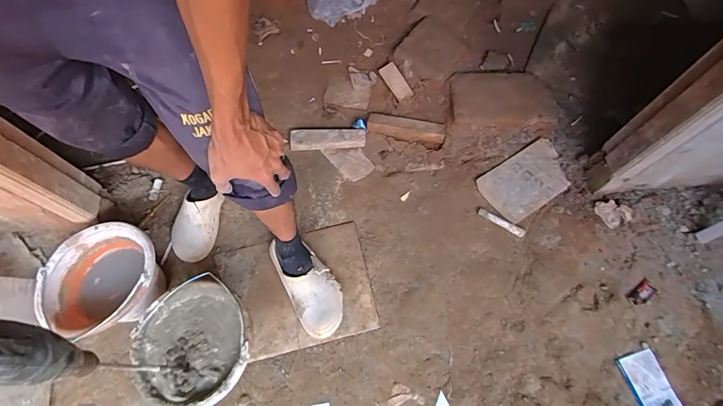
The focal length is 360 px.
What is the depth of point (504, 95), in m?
1.190
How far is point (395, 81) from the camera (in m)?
1.256
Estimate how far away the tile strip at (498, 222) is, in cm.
104.5
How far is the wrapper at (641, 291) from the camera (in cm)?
93.7
